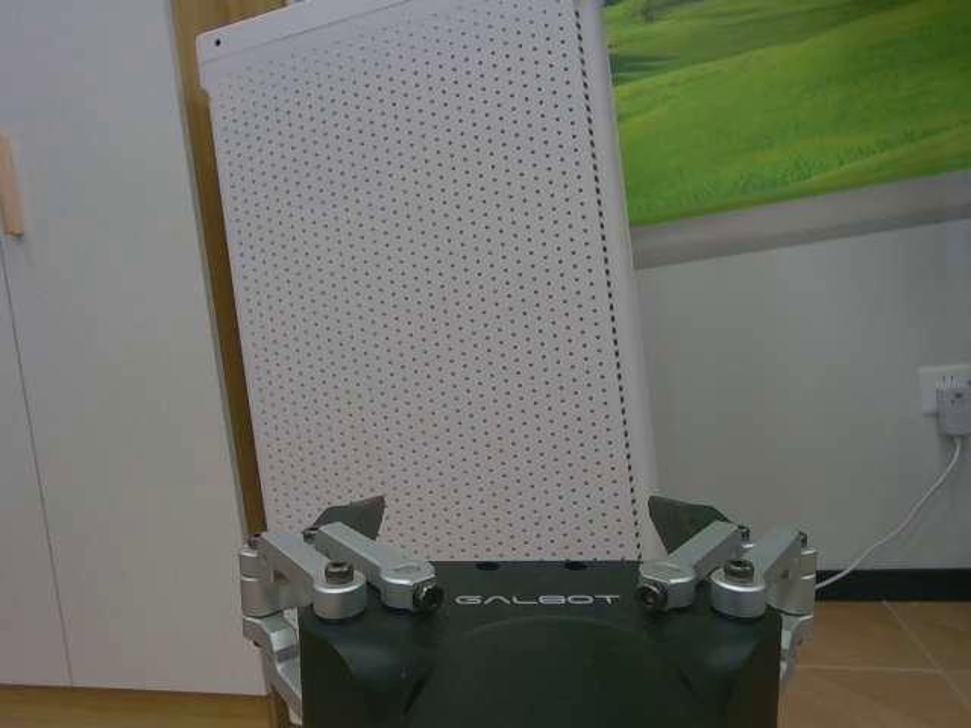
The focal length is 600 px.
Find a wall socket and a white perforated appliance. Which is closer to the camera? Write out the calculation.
Wall socket: at (929, 401), depth ~ 106.6 cm
White perforated appliance: at (416, 150), depth ~ 75.4 cm
Depths: 75.4 < 106.6
Closer to the camera: white perforated appliance
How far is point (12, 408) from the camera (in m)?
1.01
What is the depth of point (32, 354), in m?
0.99
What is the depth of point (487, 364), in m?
0.75
